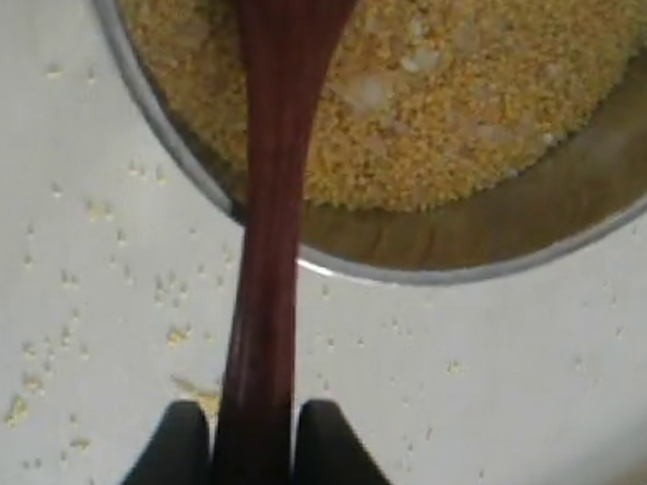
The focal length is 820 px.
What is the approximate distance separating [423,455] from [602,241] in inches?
3.39

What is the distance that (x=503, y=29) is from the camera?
15.7 centimetres

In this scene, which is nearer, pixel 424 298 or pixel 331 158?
pixel 331 158

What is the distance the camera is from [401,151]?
0.500ft

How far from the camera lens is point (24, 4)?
0.511 ft

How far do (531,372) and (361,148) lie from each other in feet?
0.475

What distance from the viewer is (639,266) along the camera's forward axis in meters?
0.268

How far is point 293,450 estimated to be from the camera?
0.106 meters

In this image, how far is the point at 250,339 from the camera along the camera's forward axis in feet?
0.338

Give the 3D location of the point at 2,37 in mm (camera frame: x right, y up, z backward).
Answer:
(-63, 40, -156)

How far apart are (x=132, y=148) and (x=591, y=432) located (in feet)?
0.653

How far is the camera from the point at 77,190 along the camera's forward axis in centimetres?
17.7

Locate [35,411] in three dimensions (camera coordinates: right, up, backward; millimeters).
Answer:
(-70, -41, -196)

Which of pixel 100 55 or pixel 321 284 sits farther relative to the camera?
pixel 321 284

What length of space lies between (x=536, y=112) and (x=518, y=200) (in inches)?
0.73

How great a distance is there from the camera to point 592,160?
16.4 cm

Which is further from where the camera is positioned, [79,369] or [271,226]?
[79,369]

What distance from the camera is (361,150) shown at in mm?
150

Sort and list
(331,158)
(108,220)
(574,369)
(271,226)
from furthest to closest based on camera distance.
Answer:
1. (574,369)
2. (108,220)
3. (331,158)
4. (271,226)

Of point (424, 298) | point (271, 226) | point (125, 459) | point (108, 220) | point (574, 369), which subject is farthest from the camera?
point (574, 369)

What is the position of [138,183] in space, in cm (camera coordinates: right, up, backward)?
(-4.2, 1.3, -18.2)

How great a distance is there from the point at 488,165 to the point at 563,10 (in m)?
0.033

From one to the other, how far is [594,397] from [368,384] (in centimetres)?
9.2
